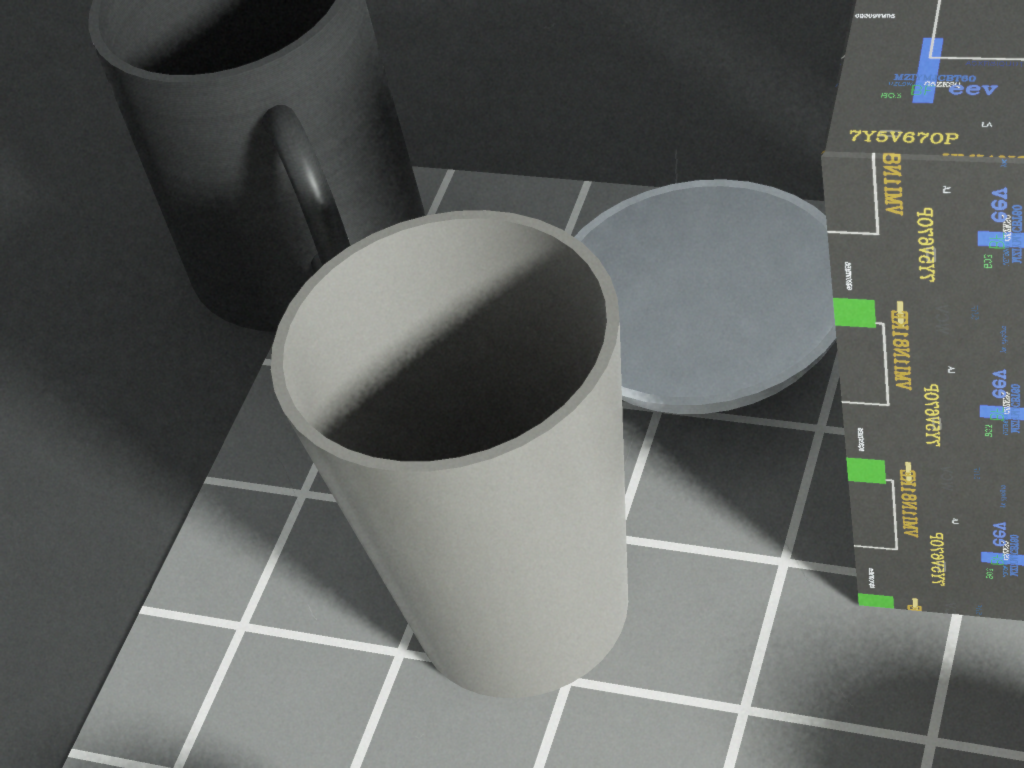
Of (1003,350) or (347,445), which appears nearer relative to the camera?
(1003,350)

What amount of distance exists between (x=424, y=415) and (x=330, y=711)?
0.280 ft

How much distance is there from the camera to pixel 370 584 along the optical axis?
59.5 centimetres

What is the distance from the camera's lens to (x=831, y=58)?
71.4 cm

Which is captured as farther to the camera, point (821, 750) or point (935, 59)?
point (821, 750)

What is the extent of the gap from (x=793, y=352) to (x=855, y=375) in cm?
12.8

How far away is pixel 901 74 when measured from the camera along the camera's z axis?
1.486 ft

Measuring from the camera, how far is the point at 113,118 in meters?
0.76

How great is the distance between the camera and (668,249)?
0.65m

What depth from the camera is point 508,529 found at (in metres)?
0.49

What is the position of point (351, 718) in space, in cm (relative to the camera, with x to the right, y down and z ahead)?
(-4.4, 9.1, 56.6)

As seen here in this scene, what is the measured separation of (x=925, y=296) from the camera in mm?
466

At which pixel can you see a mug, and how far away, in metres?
[258,136], 0.609 metres

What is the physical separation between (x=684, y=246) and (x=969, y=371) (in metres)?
0.18

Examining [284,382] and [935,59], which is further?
[284,382]

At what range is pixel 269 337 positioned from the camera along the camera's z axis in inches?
26.42

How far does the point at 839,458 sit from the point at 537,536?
5.15 inches

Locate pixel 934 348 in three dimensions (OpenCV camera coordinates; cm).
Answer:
(9.7, -0.8, 47.8)
